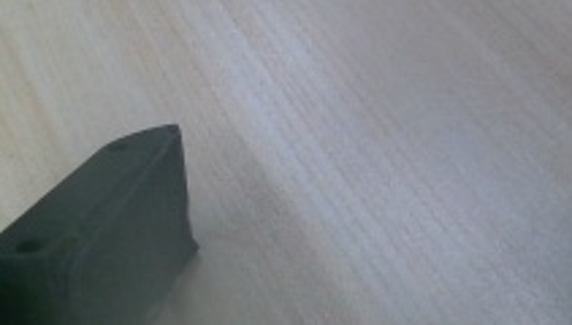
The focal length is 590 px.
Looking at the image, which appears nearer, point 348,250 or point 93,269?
point 93,269

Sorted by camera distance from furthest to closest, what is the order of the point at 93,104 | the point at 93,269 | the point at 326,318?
the point at 93,104 → the point at 326,318 → the point at 93,269

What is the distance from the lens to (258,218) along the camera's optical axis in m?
0.11

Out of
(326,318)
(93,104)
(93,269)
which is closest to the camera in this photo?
(93,269)

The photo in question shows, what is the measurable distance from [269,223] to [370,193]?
19 mm

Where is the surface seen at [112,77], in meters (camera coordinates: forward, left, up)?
(0.125, 0.035, 0.018)

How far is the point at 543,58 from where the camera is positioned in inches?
4.45

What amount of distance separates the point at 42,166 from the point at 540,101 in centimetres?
9.6

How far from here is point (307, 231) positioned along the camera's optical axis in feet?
0.34

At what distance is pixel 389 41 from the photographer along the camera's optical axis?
4.71 inches

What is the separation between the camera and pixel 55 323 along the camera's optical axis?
0.213ft

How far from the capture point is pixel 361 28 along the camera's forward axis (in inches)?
4.80

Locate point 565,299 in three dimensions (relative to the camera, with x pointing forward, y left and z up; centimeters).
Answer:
(9.4, -4.6, -2.3)

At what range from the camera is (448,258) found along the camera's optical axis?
0.327 ft

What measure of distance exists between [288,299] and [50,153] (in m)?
0.06

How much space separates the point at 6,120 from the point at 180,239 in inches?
1.97

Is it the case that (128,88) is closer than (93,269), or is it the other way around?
(93,269)

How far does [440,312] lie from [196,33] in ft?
0.25

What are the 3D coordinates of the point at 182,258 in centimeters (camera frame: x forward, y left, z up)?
(10.4, 1.7, -1.6)

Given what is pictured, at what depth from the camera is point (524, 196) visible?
4.01 inches

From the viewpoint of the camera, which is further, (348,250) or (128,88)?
(128,88)

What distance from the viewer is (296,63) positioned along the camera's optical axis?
0.12 meters
